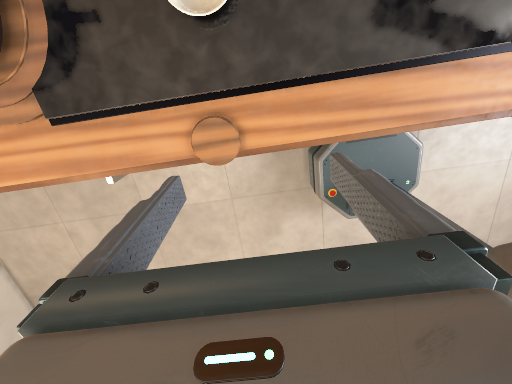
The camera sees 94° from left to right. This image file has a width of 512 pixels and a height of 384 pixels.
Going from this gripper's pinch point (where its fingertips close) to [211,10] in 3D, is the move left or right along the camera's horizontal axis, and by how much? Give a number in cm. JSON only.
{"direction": "left", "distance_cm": 7.0}

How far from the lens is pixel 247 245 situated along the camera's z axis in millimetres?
1749

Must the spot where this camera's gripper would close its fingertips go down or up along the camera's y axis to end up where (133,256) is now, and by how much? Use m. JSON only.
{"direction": "down", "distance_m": 0.047}

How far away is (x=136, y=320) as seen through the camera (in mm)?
64

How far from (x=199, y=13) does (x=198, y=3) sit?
4.5 centimetres

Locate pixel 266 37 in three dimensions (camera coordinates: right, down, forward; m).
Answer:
(0.019, -0.282, 0.433)

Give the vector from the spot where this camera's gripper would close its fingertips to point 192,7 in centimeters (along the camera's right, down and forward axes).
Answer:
(-10.6, -29.8, 19.3)

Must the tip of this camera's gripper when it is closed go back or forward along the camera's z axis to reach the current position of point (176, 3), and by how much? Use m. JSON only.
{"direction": "forward", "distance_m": 0.170}

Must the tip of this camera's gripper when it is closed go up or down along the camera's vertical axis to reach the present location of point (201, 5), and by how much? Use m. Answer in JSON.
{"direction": "up", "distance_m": 0.303}

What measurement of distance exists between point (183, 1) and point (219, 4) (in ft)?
0.203

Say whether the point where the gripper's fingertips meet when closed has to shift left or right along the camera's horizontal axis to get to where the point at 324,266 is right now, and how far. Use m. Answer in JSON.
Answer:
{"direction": "right", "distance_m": 0.021}

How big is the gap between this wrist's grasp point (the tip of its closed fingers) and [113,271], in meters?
0.128

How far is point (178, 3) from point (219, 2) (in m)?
0.067

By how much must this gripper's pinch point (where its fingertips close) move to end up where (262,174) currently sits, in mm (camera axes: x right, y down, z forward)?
(43, -100, 1327)

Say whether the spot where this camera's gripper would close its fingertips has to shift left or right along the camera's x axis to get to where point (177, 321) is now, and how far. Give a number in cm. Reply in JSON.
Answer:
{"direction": "left", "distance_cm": 2.0}

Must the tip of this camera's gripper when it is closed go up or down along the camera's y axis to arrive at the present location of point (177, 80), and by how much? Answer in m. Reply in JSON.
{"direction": "up", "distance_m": 0.203}

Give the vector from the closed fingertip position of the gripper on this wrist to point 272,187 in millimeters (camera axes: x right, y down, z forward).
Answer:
(110, -17, 1363)

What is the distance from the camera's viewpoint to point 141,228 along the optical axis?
136 millimetres

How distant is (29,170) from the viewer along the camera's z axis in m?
0.557

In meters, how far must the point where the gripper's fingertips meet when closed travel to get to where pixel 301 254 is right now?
0.136
